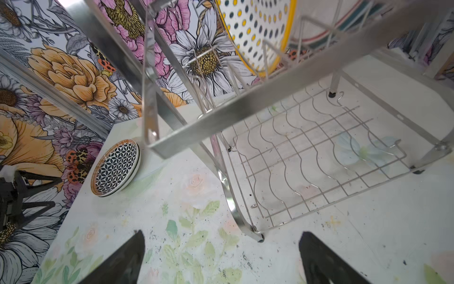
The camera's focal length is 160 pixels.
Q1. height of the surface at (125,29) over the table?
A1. 27.9 centimeters.

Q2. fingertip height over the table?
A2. 27.1 centimeters.

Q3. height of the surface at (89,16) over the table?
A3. 36.2 centimeters.

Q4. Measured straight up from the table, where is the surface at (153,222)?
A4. 0.0 centimeters.

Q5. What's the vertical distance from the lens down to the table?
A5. 37.0 centimeters.

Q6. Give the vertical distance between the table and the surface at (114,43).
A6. 34.8 centimeters.

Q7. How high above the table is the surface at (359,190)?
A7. 0.0 centimeters.

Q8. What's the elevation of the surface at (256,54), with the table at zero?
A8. 26.8 centimeters.

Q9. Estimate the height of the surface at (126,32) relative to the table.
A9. 27.1 centimeters.

